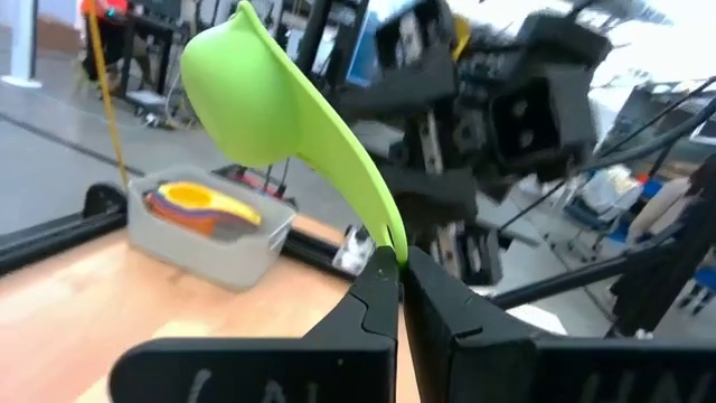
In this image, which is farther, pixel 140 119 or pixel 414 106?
pixel 140 119

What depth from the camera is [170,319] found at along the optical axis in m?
0.375

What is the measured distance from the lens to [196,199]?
49.9 centimetres

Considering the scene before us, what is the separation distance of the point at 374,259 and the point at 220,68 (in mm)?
84

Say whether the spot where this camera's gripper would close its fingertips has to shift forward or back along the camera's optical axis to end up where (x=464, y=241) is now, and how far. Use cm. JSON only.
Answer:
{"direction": "forward", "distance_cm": 11.6}

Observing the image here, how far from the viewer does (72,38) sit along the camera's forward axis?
4636 millimetres

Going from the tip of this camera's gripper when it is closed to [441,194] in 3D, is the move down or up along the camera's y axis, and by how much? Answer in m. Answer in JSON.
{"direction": "up", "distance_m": 0.025}

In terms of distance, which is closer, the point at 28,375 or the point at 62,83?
the point at 28,375

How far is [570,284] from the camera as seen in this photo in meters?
0.508

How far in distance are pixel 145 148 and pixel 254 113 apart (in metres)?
3.404

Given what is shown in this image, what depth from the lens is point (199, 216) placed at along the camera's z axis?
0.483m

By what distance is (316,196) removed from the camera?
10.574 feet

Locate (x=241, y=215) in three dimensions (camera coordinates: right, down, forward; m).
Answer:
(-0.170, 0.015, 0.513)

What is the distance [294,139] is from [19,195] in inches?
95.92

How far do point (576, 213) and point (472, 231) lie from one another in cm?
511.0

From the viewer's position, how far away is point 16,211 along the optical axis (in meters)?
1.729

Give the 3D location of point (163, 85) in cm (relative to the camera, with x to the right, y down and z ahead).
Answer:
(-223.6, -135.4, 408.1)

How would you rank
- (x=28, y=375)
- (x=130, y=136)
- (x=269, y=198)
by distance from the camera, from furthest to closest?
(x=130, y=136) → (x=269, y=198) → (x=28, y=375)

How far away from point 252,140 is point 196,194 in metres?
0.422

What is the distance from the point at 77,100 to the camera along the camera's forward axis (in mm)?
3515

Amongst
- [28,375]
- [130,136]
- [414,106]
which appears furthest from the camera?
[130,136]

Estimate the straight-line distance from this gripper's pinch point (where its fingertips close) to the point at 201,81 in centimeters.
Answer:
9.3

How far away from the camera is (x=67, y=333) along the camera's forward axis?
320mm

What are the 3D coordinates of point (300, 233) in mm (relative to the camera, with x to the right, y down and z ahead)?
(-102, 48, 613)

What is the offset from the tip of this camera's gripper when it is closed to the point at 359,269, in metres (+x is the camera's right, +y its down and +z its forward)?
(-0.012, 0.081, 0.458)

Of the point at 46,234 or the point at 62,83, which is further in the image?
the point at 62,83

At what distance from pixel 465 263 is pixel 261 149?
14.7cm
